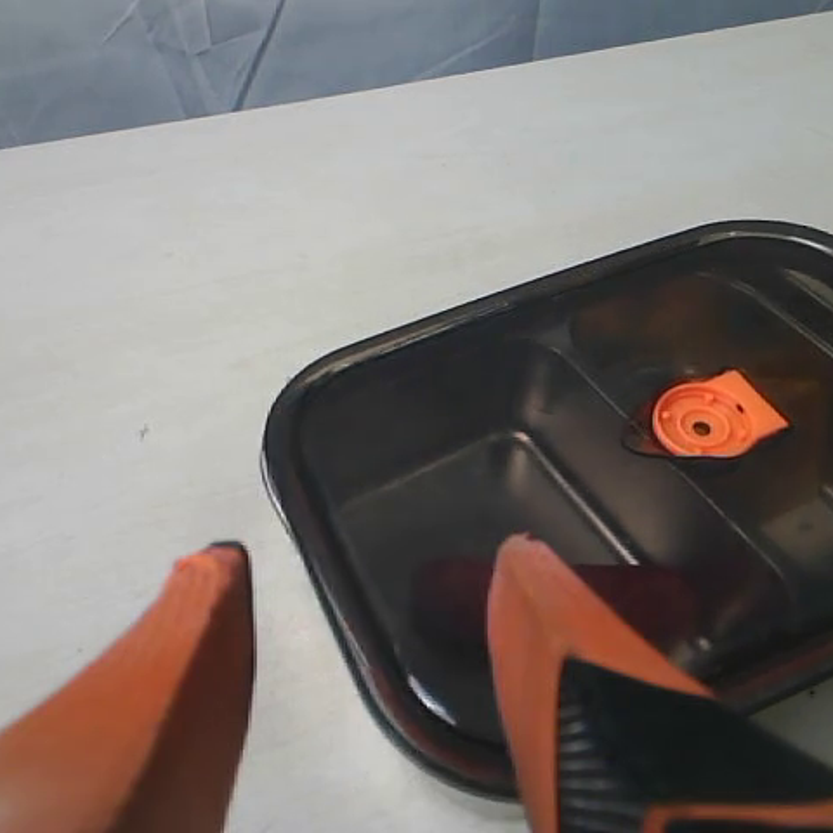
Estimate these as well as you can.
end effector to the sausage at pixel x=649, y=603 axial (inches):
5.2
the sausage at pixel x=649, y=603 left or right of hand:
right
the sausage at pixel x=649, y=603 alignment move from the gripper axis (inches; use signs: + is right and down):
3.6, 3.7
